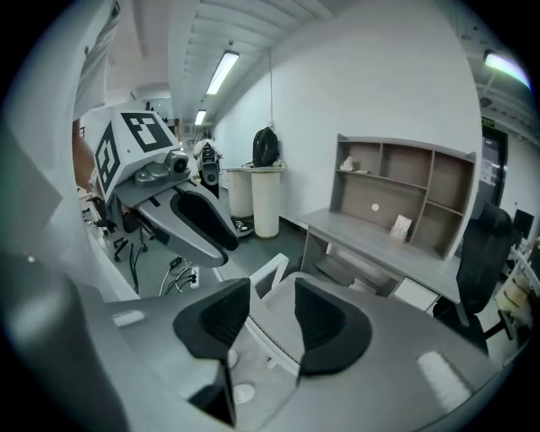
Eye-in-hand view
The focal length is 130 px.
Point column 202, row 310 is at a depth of 2.0in.
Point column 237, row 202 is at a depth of 70.9in.
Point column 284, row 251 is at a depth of 47.8in.
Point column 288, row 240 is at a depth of 54.1in.
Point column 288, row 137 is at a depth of 51.7in.
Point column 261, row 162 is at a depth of 58.2in.
